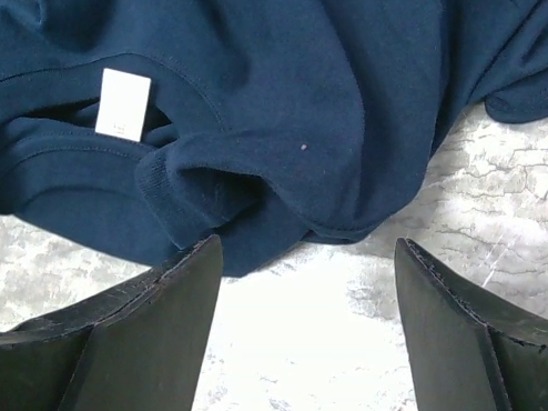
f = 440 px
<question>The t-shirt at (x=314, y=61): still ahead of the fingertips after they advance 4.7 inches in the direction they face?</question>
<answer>no</answer>
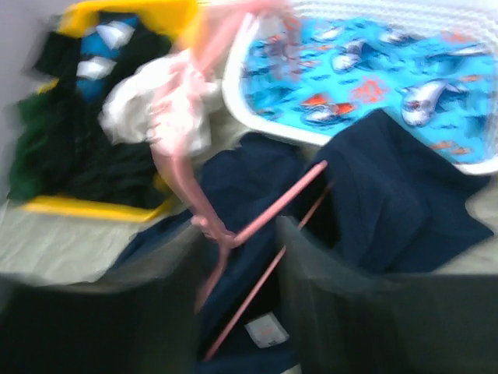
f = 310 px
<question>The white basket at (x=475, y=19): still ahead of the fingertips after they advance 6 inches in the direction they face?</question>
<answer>yes</answer>
